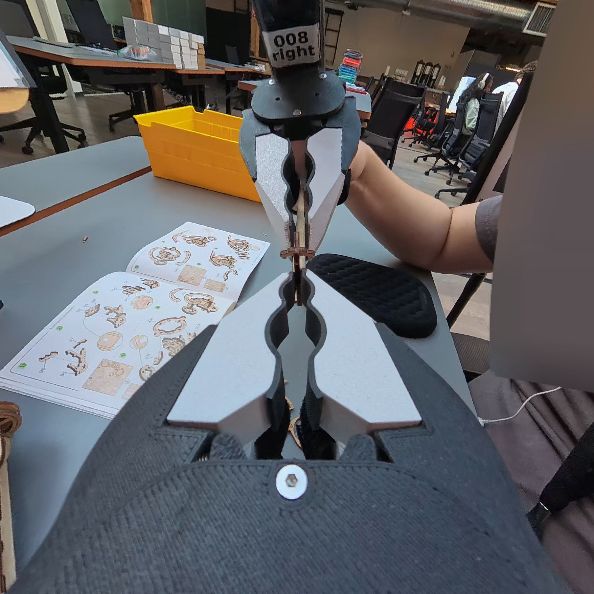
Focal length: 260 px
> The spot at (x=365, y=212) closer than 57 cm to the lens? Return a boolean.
true
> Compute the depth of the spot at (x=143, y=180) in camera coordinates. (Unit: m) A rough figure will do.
The distance between the lens and the spot at (x=143, y=180) is 0.52 m.
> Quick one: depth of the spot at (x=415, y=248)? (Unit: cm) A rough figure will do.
The camera is separated from the spot at (x=415, y=248) by 39 cm.
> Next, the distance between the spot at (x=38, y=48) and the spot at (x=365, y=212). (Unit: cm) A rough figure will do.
Between the spot at (x=38, y=48) and the spot at (x=365, y=212), the distance is 251 cm.
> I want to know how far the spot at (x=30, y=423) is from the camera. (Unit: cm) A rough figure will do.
The estimated depth of the spot at (x=30, y=423) from the camera is 19 cm.
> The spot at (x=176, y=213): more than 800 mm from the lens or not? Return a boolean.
false
